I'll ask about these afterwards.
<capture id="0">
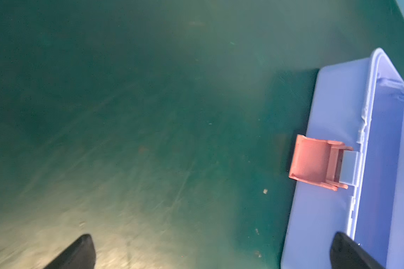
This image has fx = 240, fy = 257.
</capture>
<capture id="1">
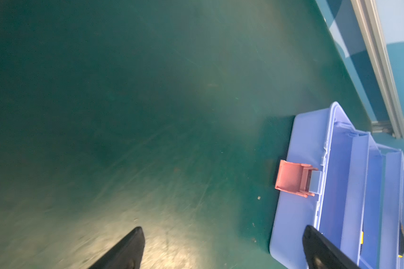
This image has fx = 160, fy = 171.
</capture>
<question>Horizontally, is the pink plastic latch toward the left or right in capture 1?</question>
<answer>right</answer>
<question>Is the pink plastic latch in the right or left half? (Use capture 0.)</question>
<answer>right</answer>
